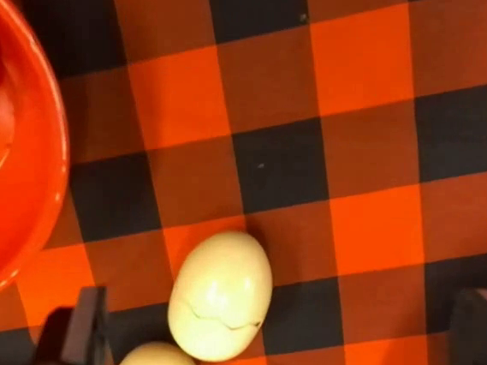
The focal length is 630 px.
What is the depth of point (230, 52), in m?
0.271
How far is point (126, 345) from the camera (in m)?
0.331
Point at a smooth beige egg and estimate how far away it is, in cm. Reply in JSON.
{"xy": [220, 299], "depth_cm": 26.8}
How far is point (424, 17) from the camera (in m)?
0.258
